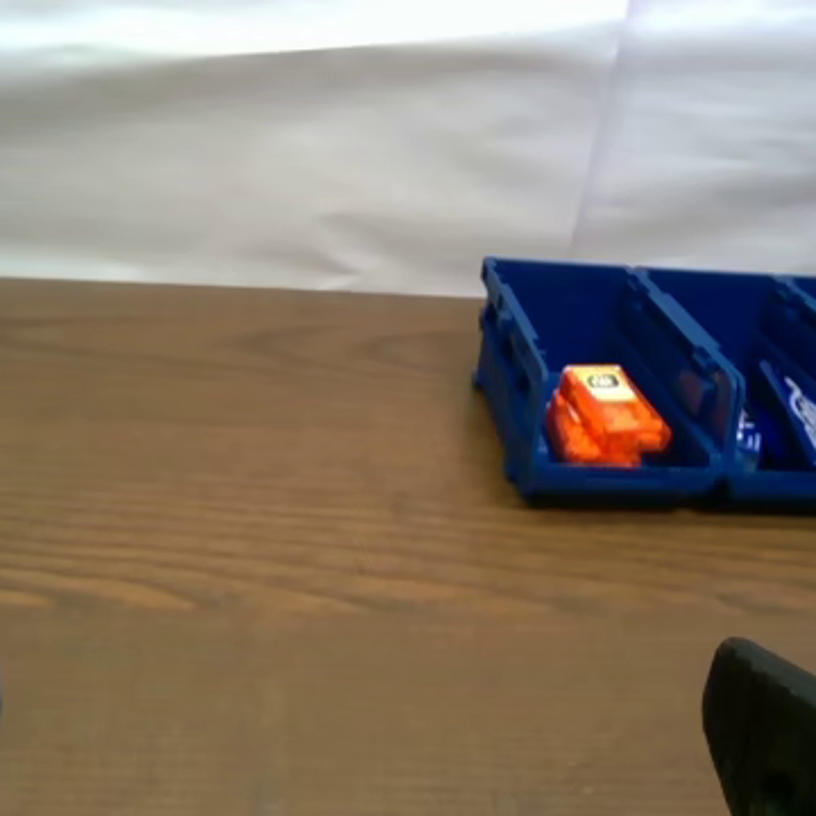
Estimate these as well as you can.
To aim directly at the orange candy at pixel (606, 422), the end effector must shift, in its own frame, down.
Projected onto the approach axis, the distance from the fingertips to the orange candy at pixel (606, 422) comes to 0.28 m.
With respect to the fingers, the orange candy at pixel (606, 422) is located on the right.
